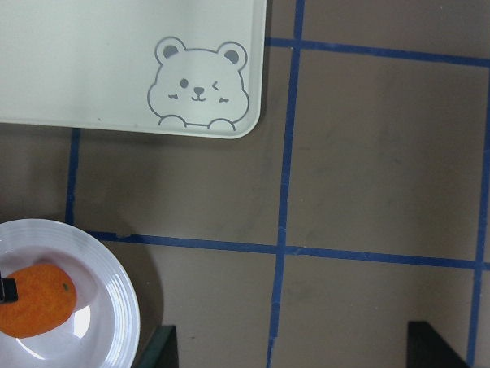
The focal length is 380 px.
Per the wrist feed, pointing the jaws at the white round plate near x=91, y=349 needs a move down.
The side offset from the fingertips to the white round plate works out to 20.5 cm to the left.
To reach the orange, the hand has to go left.
